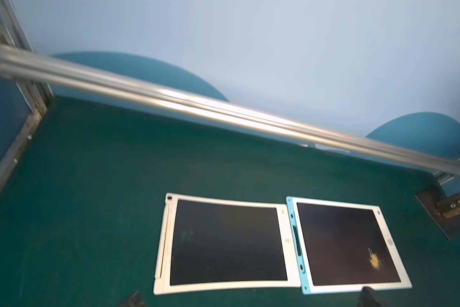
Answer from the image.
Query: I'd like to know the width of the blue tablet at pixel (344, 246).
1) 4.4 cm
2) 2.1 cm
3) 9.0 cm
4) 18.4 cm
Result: 4
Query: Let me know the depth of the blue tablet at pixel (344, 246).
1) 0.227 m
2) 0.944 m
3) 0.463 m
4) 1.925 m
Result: 3
